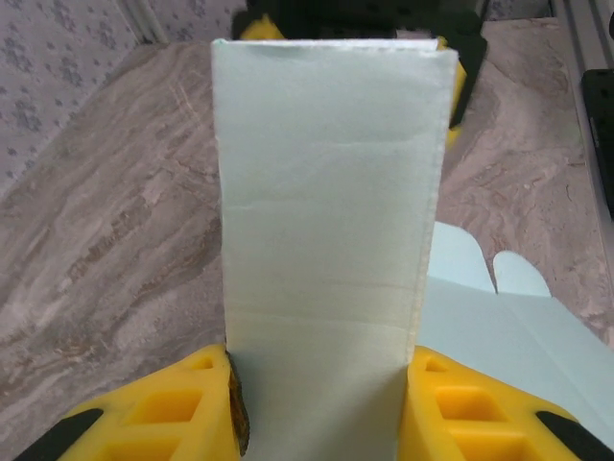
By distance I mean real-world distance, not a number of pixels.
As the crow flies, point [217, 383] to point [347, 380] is 26 millimeters.
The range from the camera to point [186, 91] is 586 millimeters.
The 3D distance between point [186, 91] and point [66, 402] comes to 452 millimeters.
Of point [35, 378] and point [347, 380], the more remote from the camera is point [35, 378].
